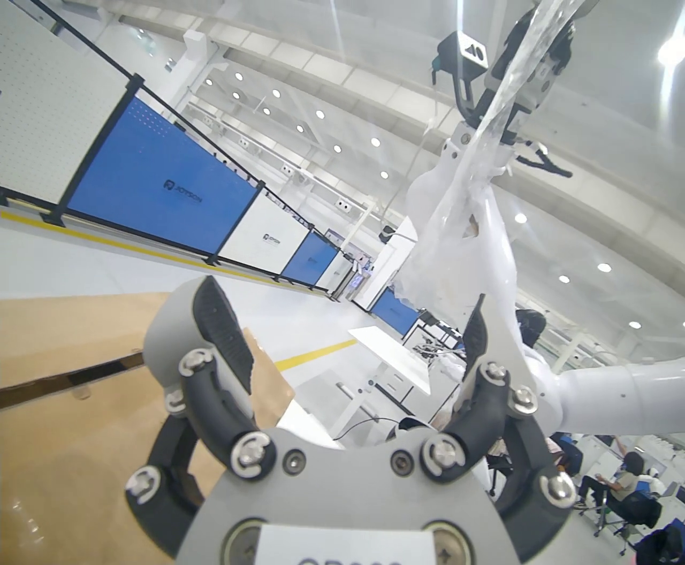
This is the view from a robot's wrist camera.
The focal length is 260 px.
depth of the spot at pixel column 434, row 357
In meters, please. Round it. 1.71 meters from the camera.
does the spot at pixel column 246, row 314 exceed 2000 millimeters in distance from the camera yep
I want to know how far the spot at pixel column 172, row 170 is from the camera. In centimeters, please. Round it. Estimated at 210 centimeters.
